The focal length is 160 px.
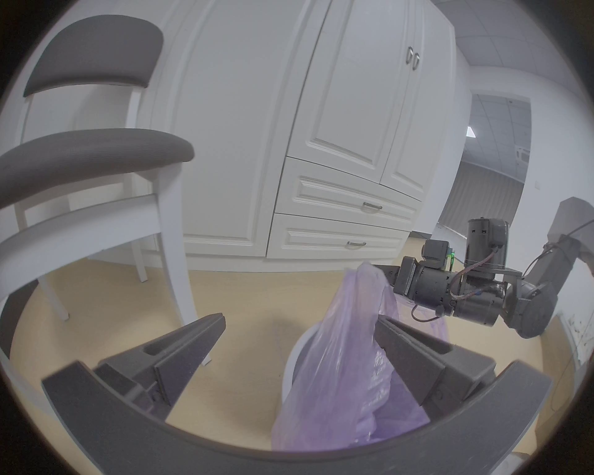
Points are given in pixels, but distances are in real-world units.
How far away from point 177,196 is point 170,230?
1.48 inches

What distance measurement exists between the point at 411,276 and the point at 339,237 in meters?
0.474

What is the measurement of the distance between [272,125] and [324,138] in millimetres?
165

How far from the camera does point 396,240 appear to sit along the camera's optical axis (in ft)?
2.623

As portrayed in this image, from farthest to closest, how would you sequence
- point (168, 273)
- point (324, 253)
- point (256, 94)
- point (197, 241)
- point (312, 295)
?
point (324, 253) > point (312, 295) > point (197, 241) > point (256, 94) > point (168, 273)

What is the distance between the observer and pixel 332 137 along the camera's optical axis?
45.0 cm

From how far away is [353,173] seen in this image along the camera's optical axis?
53.2 cm

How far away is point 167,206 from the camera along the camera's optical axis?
13.1cm

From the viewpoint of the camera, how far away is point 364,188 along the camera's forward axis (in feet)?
1.887

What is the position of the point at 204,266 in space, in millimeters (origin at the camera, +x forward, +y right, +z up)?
(545, -342, -104)

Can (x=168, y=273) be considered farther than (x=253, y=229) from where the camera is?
No

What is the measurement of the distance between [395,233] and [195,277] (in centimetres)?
94.3

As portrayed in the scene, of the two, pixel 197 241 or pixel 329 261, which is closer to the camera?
pixel 197 241

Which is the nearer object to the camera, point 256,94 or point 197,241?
point 256,94

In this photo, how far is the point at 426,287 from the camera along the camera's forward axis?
0.172m

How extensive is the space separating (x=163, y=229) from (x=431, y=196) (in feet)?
7.648

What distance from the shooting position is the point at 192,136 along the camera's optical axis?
0.337 meters

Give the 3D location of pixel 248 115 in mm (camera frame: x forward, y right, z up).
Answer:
(356, -130, 329)

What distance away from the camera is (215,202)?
44.6 cm

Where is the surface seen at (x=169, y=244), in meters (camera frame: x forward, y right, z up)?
(0.146, -0.138, -0.007)

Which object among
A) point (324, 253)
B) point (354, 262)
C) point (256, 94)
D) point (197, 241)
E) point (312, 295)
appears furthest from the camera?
point (354, 262)

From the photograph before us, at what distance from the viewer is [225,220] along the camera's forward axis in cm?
48.3

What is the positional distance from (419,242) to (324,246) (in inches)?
68.47
